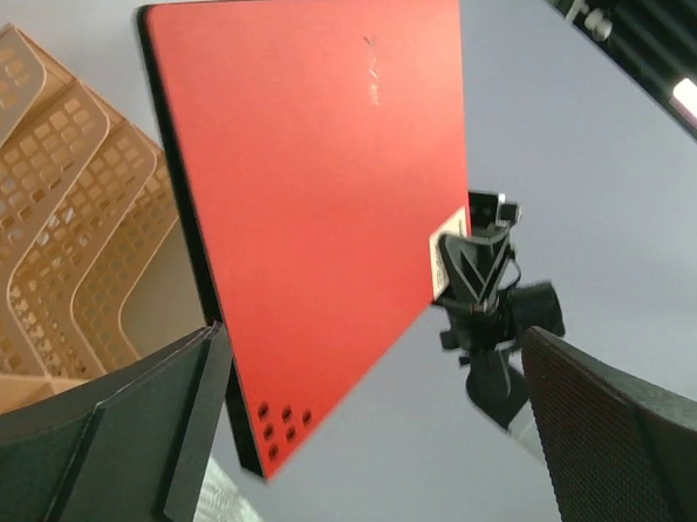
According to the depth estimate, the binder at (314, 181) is 29 cm from the camera.
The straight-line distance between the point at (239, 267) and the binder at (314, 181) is 7 cm.
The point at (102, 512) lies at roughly 8 cm from the camera.
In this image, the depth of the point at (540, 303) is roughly 53 cm.
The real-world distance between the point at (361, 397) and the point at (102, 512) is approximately 80 cm.
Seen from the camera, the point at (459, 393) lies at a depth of 84 cm.
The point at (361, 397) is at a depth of 86 cm.
